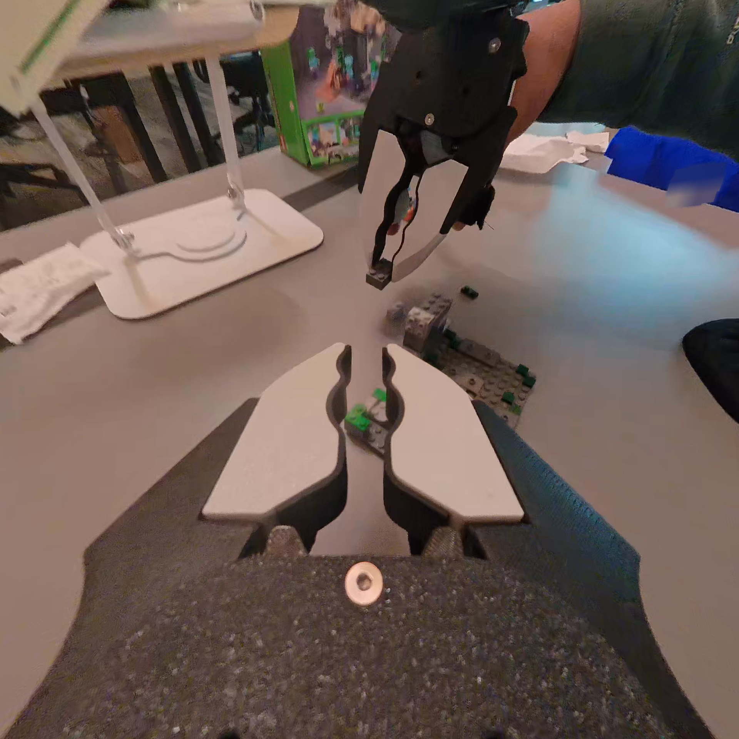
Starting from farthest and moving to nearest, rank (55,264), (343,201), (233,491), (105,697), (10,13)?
1. (343,201)
2. (55,264)
3. (10,13)
4. (233,491)
5. (105,697)

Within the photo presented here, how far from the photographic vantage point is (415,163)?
21.6cm

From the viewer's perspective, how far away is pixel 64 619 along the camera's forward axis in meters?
0.154

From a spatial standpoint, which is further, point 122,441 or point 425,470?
point 122,441

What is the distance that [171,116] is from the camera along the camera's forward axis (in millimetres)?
1481

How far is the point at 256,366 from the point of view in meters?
0.250

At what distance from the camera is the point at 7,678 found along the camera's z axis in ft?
0.463

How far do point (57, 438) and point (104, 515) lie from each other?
73 mm

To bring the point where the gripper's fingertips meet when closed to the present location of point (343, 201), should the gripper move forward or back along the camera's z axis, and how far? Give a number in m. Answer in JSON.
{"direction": "forward", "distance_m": 0.275}

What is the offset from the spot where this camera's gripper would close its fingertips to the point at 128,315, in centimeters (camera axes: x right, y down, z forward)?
(-21.2, -3.9, 13.1)

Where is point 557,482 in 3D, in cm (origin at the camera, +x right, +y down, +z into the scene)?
(4.3, 2.6, 7.1)

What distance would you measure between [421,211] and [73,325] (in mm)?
308

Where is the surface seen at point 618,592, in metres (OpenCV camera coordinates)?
(0.042, 0.038, 0.052)

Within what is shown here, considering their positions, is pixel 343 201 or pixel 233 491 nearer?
pixel 233 491

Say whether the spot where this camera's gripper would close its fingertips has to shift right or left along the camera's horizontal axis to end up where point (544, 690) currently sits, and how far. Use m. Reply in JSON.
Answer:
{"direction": "right", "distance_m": 0.024}

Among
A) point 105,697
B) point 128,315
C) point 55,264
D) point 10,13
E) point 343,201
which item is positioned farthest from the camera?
point 343,201

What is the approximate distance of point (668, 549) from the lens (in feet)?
0.594

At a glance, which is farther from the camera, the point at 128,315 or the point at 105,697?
the point at 128,315

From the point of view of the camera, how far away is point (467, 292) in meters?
0.309

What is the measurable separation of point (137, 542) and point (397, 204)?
26.4 cm

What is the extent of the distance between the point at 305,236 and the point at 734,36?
338 millimetres

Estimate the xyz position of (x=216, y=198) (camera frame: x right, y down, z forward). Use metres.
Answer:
(-0.199, -0.223, 0.403)

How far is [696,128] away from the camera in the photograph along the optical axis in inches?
8.62

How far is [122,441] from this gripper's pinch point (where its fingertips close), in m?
0.188

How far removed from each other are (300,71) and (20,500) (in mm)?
514

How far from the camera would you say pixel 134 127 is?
4.611 ft

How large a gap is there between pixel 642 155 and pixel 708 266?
304 mm
